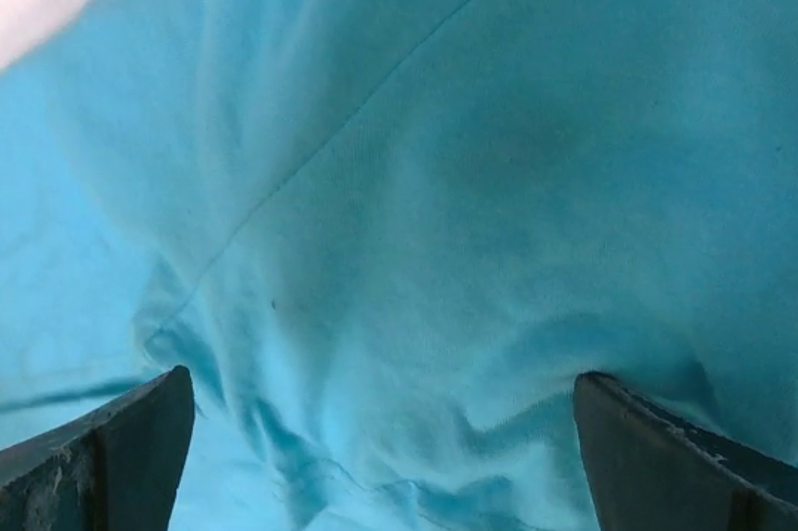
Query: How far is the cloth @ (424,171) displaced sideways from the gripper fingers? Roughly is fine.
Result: 0.01 meters to the right, more or less.
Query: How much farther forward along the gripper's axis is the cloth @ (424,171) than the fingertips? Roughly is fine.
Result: I'd say 0.03 meters.
